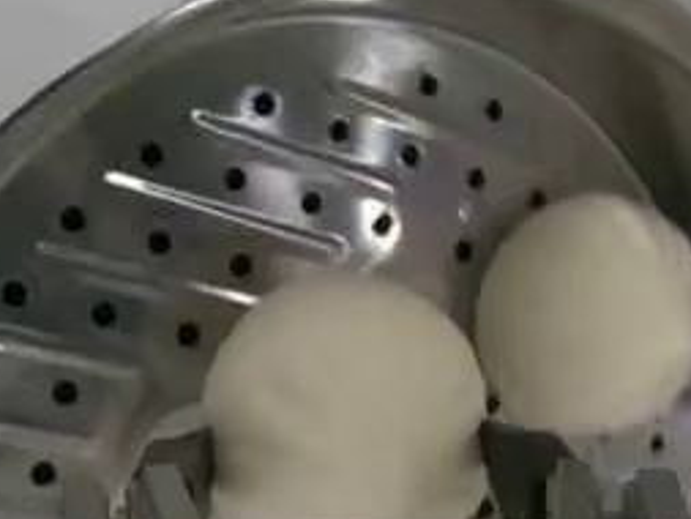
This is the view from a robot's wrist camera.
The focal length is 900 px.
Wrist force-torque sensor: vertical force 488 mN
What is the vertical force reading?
488 mN

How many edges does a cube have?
A cube has 12 edges.

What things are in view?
two pale round buns or dough balls, a perforated metal steamer tray, gripper fingers

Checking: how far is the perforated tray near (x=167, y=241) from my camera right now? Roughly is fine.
Roughly 250 mm

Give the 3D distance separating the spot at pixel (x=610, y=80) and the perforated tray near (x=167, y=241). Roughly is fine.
Roughly 138 mm

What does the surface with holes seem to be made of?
shiny metal

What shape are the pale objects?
rounded, like balls or buns

